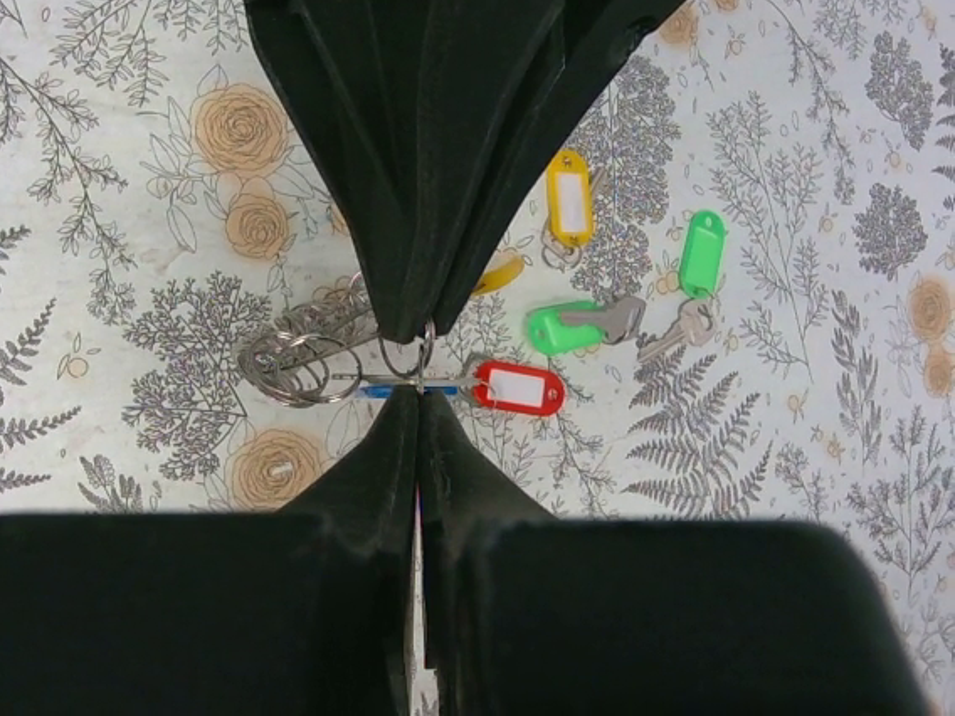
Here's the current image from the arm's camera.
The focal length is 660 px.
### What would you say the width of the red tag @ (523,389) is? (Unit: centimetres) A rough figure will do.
That'd be about 2 centimetres.

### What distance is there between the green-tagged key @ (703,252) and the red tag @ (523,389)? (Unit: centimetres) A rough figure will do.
13 centimetres

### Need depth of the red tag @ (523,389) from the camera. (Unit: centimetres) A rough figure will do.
About 31 centimetres from the camera.

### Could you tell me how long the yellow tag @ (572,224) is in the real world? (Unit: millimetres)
It comes to about 47 millimetres.

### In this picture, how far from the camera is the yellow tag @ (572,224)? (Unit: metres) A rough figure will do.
Maybe 0.32 metres.

